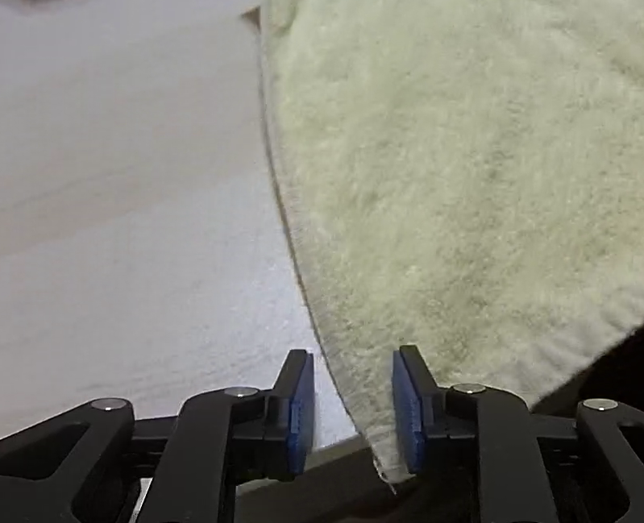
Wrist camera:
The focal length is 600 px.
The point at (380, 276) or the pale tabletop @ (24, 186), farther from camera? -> pale tabletop @ (24, 186)
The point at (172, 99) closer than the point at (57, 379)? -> no
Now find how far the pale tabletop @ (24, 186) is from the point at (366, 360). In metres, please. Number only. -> 0.171
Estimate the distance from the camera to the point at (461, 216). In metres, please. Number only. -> 0.204
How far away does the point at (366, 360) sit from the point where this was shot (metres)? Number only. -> 0.164
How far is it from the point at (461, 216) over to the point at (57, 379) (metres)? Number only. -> 0.147
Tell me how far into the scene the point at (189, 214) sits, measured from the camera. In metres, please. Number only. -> 0.223
